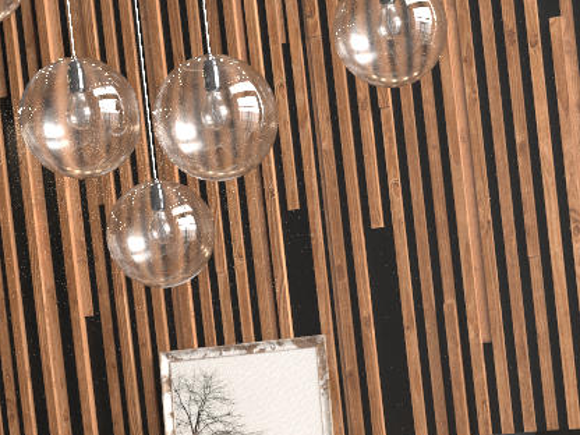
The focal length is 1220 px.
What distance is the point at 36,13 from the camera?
531cm

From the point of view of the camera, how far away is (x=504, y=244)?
15.1 ft

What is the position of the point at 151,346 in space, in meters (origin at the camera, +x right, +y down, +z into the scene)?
(-0.58, 0.54, 5.09)

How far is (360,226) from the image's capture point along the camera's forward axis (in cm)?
476

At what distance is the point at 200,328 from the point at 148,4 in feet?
4.38

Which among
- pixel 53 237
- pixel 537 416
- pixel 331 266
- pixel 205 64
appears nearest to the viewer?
pixel 205 64

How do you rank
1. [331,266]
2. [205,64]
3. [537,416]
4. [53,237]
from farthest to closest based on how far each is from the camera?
[53,237]
[331,266]
[537,416]
[205,64]

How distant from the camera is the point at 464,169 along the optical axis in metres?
4.65

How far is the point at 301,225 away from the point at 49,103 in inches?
101

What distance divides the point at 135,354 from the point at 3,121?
46.2 inches

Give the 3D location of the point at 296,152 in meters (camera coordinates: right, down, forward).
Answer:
(0.03, -0.25, 4.90)

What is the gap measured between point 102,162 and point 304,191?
8.15 ft

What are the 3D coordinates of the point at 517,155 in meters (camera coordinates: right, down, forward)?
(0.85, -0.23, 4.57)

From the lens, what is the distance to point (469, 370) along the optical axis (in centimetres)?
461

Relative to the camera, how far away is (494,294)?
4571 millimetres

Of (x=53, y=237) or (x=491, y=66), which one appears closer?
(x=491, y=66)

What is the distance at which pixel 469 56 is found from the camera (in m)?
4.66

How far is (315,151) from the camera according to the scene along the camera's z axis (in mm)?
4875

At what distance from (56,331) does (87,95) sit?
3004mm

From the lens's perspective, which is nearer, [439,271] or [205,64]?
[205,64]

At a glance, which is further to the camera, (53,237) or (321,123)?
(53,237)

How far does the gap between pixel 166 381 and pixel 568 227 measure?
1735mm

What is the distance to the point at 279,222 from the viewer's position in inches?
193
